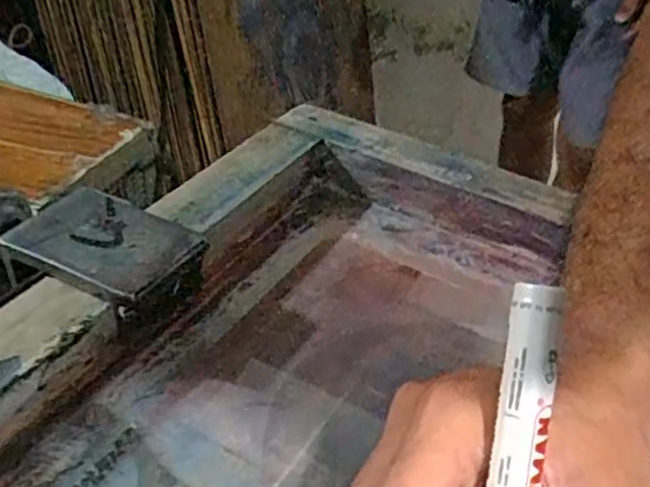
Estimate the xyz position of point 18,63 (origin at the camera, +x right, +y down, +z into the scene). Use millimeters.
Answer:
(-565, -333, 1268)

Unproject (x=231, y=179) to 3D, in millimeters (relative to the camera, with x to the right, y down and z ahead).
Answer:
(-51, -35, 374)

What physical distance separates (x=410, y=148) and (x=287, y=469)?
0.21 meters

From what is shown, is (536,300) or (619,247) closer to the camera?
(536,300)

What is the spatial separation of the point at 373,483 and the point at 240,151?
9.03 inches

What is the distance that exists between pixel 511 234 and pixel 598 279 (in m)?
0.11

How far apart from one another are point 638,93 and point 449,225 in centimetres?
12.3

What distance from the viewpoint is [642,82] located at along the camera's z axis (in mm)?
340

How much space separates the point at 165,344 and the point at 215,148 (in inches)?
46.04

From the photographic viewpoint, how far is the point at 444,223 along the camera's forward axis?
1.314ft

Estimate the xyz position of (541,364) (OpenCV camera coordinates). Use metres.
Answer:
(0.062, 0.035, 0.192)

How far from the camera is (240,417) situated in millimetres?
291

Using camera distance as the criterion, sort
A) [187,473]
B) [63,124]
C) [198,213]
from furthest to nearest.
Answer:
[63,124] → [198,213] → [187,473]

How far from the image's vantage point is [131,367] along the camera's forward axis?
0.30m

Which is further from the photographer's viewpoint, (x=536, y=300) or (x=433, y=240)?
(x=433, y=240)

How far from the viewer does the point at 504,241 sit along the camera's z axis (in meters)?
0.39

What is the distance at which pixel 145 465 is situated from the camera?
268 millimetres

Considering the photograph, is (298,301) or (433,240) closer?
(298,301)

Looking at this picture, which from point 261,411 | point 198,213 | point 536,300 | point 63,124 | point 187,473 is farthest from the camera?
point 63,124

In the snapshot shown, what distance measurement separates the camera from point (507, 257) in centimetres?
39.1

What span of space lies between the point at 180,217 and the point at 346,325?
0.10 metres

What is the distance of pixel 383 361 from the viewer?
321 millimetres

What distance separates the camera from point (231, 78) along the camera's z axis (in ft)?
4.55
